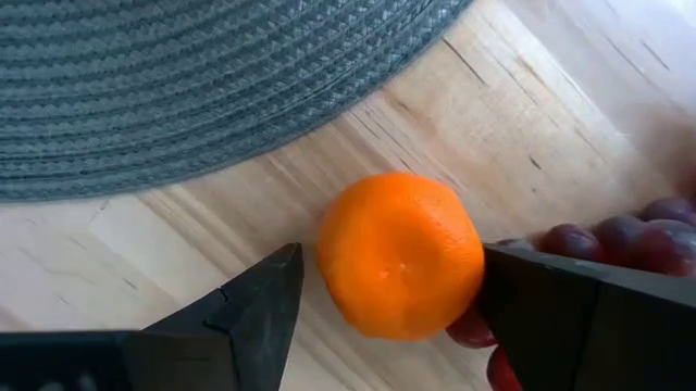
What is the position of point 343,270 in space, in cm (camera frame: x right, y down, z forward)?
(-0.3, 1.7, 8.2)

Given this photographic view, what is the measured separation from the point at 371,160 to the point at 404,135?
0.01 meters

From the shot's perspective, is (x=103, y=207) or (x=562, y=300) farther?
(x=103, y=207)

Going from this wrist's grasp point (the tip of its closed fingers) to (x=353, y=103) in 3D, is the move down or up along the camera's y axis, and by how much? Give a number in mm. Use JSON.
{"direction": "up", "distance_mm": 46}

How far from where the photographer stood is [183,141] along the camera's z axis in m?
0.10

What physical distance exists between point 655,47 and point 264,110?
12.3 cm

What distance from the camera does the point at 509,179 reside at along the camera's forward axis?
112 mm

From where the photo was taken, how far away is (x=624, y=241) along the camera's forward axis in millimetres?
94

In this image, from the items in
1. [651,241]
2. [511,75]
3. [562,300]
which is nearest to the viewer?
[562,300]

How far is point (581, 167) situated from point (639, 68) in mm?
36

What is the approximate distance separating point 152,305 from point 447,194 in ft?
0.31

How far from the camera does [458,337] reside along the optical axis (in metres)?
0.10

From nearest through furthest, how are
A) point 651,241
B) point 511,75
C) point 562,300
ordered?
1. point 562,300
2. point 651,241
3. point 511,75

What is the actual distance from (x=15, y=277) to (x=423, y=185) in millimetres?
122

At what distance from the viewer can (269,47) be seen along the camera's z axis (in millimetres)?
101

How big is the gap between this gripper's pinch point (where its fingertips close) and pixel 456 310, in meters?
0.03

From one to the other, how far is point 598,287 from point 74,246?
0.437ft

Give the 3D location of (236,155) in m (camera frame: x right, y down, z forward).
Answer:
(-0.035, -0.012, 0.104)

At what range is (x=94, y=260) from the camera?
105mm

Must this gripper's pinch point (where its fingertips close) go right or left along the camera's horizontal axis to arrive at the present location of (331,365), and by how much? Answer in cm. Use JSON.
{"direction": "left", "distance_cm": 1.8}

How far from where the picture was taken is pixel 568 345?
0.213ft

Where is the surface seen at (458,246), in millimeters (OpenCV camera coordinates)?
(24, 12, 83)

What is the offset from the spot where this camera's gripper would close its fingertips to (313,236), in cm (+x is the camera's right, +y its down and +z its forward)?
(-2.3, -0.6, 0.0)

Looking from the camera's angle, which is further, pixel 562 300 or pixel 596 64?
pixel 596 64

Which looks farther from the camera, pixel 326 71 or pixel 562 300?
pixel 326 71

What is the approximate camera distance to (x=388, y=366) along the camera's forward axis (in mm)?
117

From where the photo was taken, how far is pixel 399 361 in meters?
0.12
